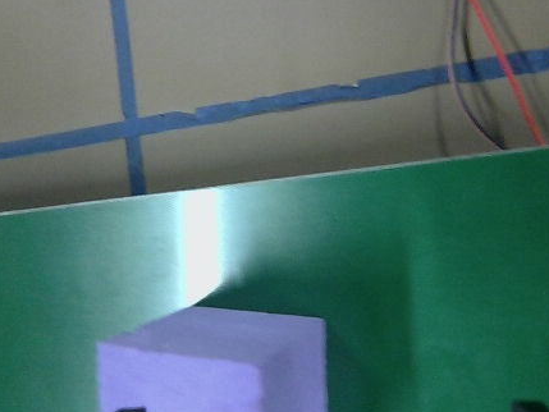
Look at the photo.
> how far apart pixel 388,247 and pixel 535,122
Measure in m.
About 0.101 m apart.
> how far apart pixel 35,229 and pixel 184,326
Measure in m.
About 0.100 m apart.
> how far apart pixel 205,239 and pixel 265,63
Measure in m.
About 0.110 m apart.
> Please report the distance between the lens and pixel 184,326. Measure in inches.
Roughly 8.6 in.
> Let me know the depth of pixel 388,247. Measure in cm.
The depth is 21.5 cm.
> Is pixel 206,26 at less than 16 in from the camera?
yes
